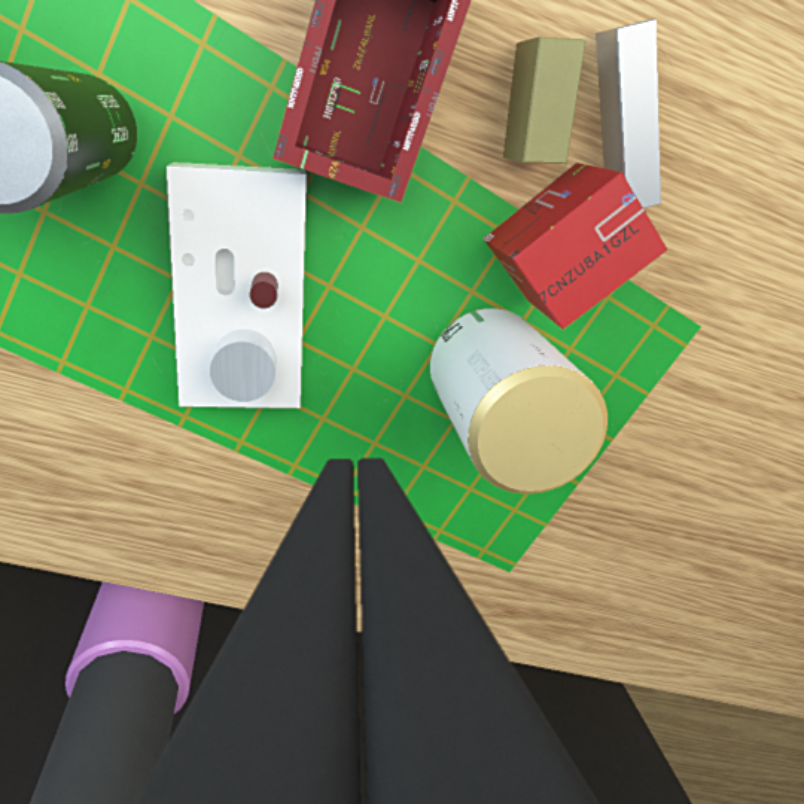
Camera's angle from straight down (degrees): 26
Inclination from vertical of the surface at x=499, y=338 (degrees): 0
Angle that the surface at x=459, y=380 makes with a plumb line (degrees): 0
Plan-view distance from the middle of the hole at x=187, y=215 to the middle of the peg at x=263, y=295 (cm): 5.5
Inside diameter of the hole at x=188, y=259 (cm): 0.7
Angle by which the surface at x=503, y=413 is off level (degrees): 0
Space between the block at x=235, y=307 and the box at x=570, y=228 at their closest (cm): 10.9
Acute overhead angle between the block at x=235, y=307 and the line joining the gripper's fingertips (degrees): 86
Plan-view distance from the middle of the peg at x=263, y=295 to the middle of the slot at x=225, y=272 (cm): 2.3
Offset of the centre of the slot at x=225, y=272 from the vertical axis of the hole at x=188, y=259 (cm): 2.1
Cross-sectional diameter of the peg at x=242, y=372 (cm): 3.7
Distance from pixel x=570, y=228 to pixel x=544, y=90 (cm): 7.2
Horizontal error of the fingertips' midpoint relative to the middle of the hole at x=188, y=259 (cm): 7.1
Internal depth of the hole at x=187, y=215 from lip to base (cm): 0.3
